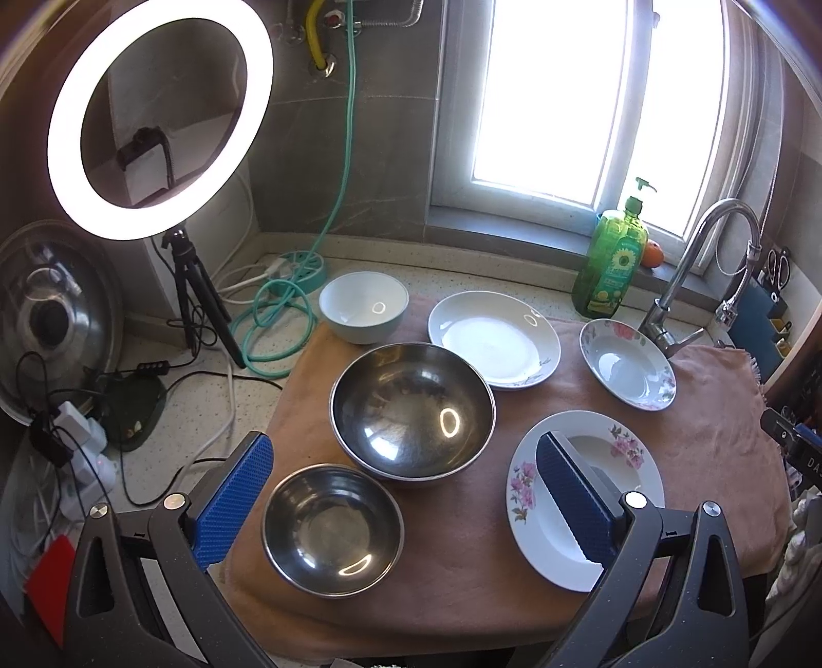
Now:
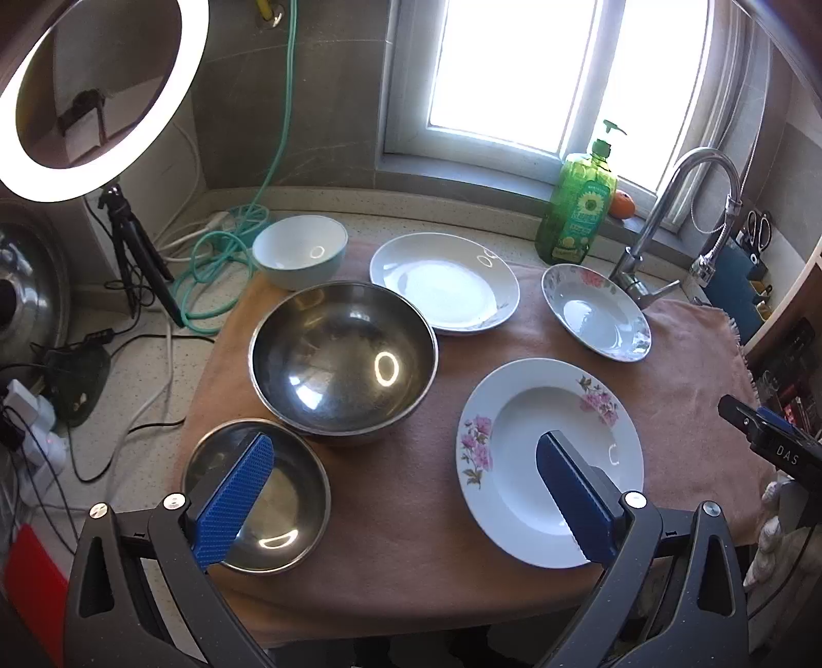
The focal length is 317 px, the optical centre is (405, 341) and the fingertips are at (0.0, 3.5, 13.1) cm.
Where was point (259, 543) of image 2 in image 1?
[334, 571]
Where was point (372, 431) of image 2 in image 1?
[439, 478]
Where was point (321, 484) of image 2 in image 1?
[396, 524]
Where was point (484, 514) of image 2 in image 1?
[528, 545]
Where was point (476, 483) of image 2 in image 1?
[522, 520]
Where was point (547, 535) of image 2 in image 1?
[578, 563]
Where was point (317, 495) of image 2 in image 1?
[391, 531]
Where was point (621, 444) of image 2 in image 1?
[646, 484]
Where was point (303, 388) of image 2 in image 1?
[376, 437]
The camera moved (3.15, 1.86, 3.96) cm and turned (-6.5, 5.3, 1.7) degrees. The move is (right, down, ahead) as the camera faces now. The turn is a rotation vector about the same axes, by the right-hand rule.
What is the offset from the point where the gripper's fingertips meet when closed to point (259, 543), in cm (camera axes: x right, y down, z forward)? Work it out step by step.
Same point in image 1: (334, 571)
Lens distortion: too large to triangulate
Depth ~ 17.5 cm
Right of the camera ~ -10.5 cm
Down from the camera ~ 14.5 cm
Offset = (right, down, depth) - fingertips = (-10.5, 14.5, 17.5) - (0.0, 3.5, 13.1) = (-10.5, 11.0, 4.4) cm
If I closed now, would that point be between the fingertips? no
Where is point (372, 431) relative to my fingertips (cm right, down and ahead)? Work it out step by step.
Same point in image 1: (439, 478)
Lens distortion: too large to triangulate
Depth ~ 19.5 cm
Right of the camera ~ -2.1 cm
Down from the camera ~ 5.7 cm
Offset = (right, down, depth) - fingertips = (-2.1, 5.7, 19.5) - (0.0, 3.5, 13.1) = (-2.1, 2.2, 6.4) cm
If I closed now, would that point be between the fingertips? no
